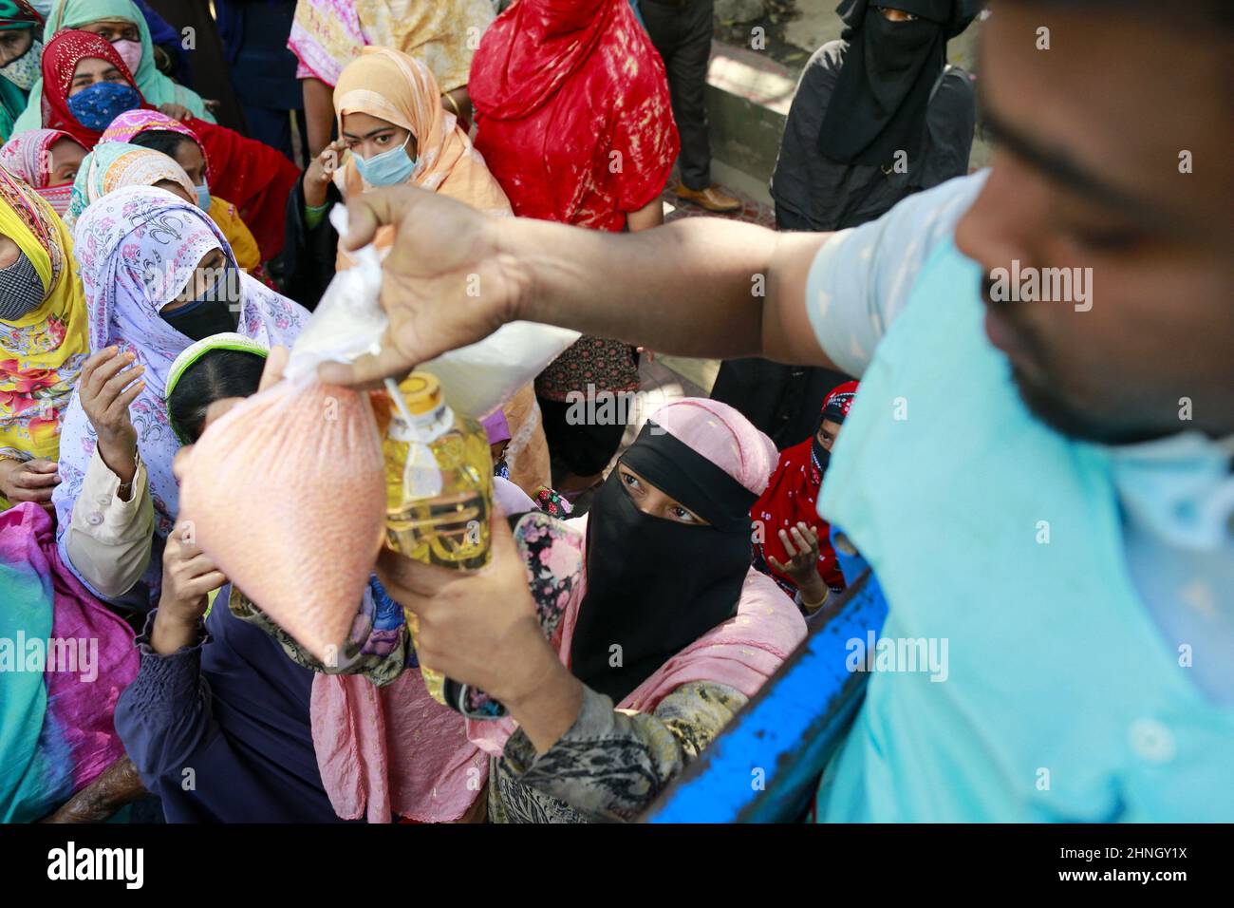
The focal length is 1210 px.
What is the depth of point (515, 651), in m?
0.977
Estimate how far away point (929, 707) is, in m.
0.788
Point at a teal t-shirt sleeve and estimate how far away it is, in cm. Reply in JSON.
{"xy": [877, 270], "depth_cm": 84.2}
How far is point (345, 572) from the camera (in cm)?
88.2
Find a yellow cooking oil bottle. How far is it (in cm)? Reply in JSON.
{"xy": [437, 491], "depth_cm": 90.0}
